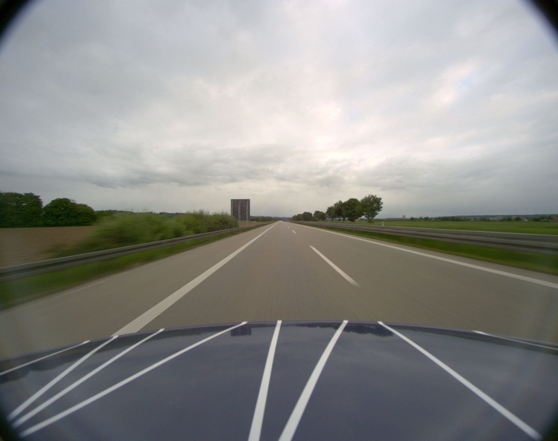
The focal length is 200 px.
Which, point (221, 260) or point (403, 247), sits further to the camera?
point (403, 247)

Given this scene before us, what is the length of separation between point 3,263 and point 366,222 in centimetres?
6070

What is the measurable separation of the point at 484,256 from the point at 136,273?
1220 cm

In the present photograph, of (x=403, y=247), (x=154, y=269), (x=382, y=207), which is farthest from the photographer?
(x=382, y=207)

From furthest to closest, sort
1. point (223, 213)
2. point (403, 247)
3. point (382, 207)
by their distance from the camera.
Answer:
point (382, 207)
point (223, 213)
point (403, 247)

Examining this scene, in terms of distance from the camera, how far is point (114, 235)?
494 inches

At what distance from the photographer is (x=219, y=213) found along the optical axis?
3241 centimetres

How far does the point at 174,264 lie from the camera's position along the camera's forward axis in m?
7.89

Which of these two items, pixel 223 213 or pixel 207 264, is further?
pixel 223 213

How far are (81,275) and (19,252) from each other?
30.4m

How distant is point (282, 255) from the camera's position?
9.28 meters

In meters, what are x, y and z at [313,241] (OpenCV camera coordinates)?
(2.42, 1.38, 14.08)

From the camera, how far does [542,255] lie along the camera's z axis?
5.32 m

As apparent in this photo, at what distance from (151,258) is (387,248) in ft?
36.9

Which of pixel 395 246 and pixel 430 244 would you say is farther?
pixel 395 246

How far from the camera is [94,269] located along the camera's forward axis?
253 inches

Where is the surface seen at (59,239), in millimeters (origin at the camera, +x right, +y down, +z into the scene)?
(-41702, 3218, 37054)

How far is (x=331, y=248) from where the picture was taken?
35.2 ft

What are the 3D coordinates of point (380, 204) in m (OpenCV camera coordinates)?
(32.05, -5.81, 62.66)

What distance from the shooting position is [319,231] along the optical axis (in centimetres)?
2448

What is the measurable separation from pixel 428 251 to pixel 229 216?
2658 centimetres

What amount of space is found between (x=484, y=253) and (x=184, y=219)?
2292 centimetres

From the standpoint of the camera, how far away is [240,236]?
20546 millimetres
